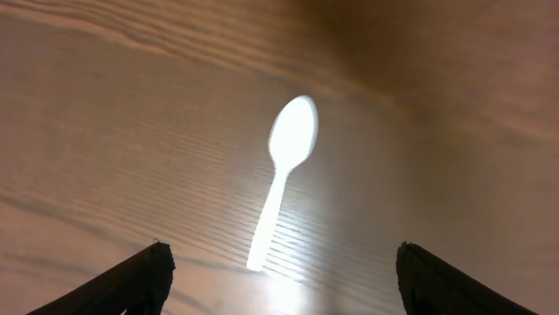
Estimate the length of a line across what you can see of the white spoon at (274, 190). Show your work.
Real span ≈ 17.0 cm
Edge pixels: (249, 267), (306, 96)
Apparent span = √((306 - 249)² + (267 - 96)²) = 180 px
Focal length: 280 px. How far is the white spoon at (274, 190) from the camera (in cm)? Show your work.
Depth = focal length × real span / apparent span = 280 × 17.0 / 180 = 26.4 cm
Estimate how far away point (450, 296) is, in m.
0.066
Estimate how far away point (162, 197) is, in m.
0.275
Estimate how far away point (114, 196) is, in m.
0.282
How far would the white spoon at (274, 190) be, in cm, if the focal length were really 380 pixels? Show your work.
Depth = focal length × real span / apparent span = 380 × 17.0 / 180 = 35.9 cm
